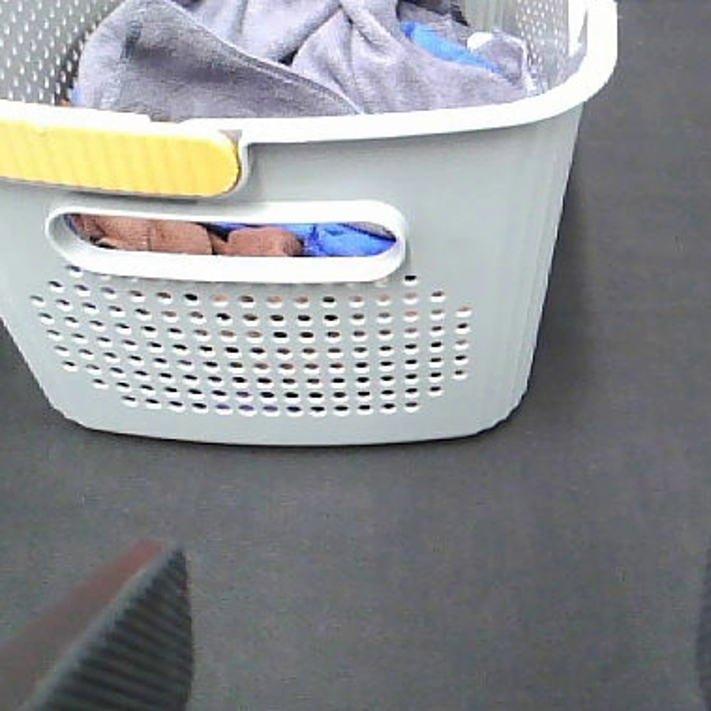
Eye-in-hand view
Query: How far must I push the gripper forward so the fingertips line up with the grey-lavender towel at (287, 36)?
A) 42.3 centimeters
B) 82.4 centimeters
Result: A
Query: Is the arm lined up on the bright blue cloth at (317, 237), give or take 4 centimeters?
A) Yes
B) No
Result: B
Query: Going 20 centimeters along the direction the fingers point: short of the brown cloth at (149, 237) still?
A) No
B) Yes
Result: B
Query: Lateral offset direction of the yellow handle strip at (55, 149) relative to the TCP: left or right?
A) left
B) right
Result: A
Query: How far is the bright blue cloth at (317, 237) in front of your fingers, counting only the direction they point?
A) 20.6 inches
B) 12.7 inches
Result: B
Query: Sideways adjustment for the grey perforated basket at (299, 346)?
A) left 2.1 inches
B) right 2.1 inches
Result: A
